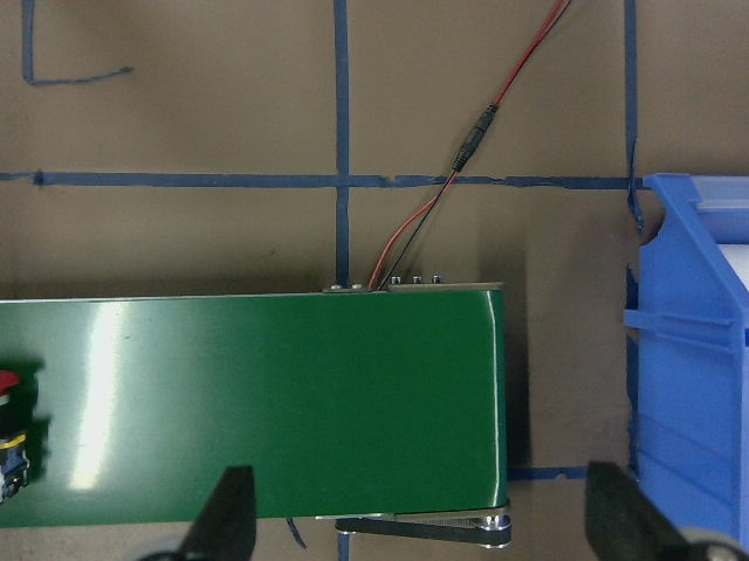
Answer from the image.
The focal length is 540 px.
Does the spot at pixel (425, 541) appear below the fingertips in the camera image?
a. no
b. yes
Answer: b.
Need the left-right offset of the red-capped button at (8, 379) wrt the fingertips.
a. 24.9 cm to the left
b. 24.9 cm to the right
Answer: a.
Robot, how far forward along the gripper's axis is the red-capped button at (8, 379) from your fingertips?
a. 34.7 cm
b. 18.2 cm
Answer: b.
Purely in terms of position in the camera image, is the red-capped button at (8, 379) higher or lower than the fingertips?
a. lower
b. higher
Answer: b.
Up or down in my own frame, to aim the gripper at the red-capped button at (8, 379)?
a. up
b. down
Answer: b.
